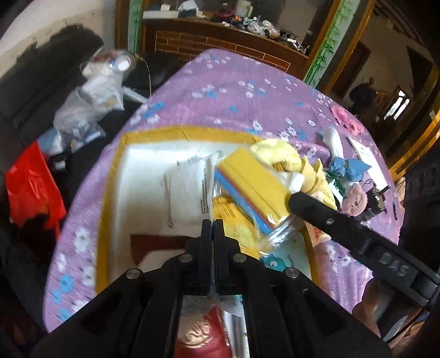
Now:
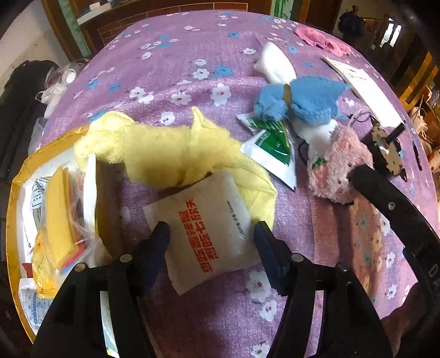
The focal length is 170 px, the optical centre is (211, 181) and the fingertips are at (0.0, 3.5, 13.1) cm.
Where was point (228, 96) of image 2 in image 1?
[313, 154]
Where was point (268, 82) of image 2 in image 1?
[331, 153]
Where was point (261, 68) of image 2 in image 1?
[329, 144]
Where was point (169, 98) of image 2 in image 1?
[293, 144]
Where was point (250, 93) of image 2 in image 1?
[324, 157]
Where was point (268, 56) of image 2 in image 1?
[334, 138]
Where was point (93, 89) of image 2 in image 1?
[213, 100]
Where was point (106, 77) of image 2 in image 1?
[220, 95]
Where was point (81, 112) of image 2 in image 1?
[205, 113]
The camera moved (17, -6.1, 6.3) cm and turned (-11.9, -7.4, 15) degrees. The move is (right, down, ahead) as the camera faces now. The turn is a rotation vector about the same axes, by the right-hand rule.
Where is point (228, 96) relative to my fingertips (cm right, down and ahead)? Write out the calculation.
In image 1: (313, 154)
Lens distortion: too large to triangulate
Estimated depth ≈ 15.2 cm
Right of the camera ≈ 1.7 cm
Down from the camera ≈ -8.3 cm
From the fingertips = (right, down, depth) - fingertips = (1.7, -8.3, 15.2) - (0.0, 3.5, 13.1) = (1.7, -11.8, 2.1) cm
Between the fingers? no
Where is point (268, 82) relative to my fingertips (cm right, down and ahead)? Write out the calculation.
In image 1: (331, 153)
Lens distortion: too large to triangulate
Estimated depth ≈ 14.6 cm
Right of the camera ≈ 5.9 cm
Down from the camera ≈ -10.1 cm
From the fingertips = (right, down, depth) - fingertips = (5.9, -10.1, 14.6) - (0.0, 3.5, 13.1) = (5.9, -13.6, 1.5) cm
Between the fingers? no
